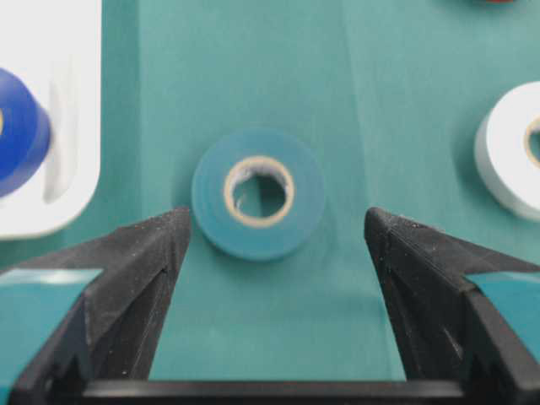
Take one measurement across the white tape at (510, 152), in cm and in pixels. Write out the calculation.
Real size ≈ 6.6 cm
Edge pixels: (506, 92), (506, 207)
Size in pixels = 207 − 92 = 115 px
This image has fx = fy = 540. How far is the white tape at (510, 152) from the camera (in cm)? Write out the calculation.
Depth = focal length × real size / size in pixels = 540 × 6.6 / 115 = 31.0 cm
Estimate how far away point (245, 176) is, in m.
0.301
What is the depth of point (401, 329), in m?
0.133
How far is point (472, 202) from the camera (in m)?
0.305
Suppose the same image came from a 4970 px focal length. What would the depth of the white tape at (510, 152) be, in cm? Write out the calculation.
Depth = focal length × real size / size in pixels = 4970 × 6.6 / 115 = 285.2 cm
